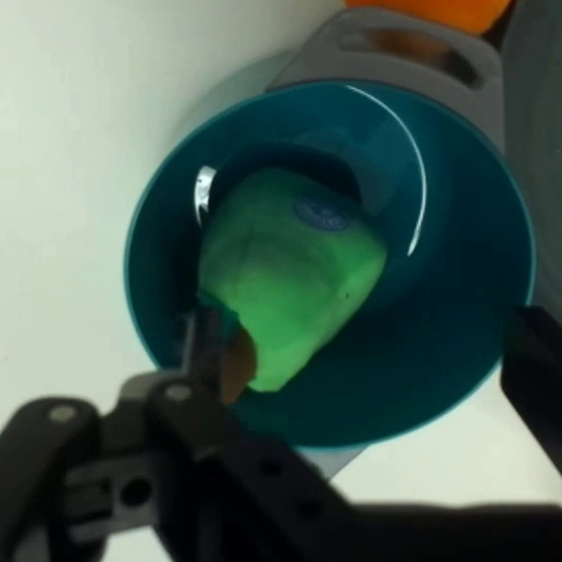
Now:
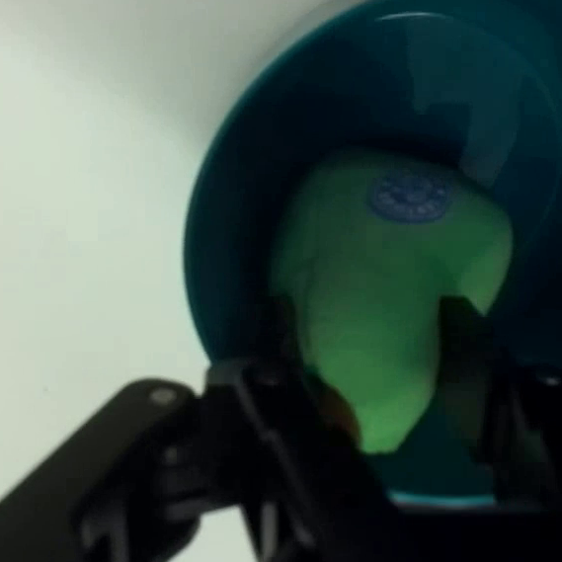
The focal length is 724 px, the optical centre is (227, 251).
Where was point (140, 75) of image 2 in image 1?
[98, 108]
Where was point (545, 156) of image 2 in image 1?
[410, 195]
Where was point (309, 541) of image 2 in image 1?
on the gripper
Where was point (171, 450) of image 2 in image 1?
on the gripper
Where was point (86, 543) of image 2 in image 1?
on the gripper
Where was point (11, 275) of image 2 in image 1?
out of view
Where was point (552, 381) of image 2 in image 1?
on the gripper
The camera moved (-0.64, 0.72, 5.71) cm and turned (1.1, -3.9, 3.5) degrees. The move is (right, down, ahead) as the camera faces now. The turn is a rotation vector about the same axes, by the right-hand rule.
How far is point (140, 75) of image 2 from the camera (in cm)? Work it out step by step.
In image 1: (98, 108)
Lens distortion: small
Corrected for the turn = (98, 108) rotated by (-1.1, 3.9, -3.5) degrees = (141, 130)
Shift in y = 130 − 75 = 55 px
Pixels from centre = 130 − 251 = -121 px
Depth = (focal length × move down − pixels from centre × move ahead) ÷ shift = (724 × 0.72 − (-121) × 5.71) ÷ 55 = (521.28 − (-690.91)) ÷ 55 = 1212.19 ÷ 55 = 22.0 cm
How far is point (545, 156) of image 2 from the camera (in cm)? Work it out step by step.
In image 1: (410, 195)
Lens distortion: small
Corrected for the turn = (410, 195) rotated by (-1.1, 3.9, -3.5) degrees = (460, 195)
Shift in x = 460 − 545 = -85 px
Pixels from centre = 460 − 227 = 233 px
Depth = (focal length × move right − pixels from centre × move ahead) ÷ shift = (724 × (-0.64) − 233 × 5.71) ÷ (-85) = (-463.36 − 1330.43) ÷ (-85) = -1793.79 ÷ (-85) = 21.1 cm
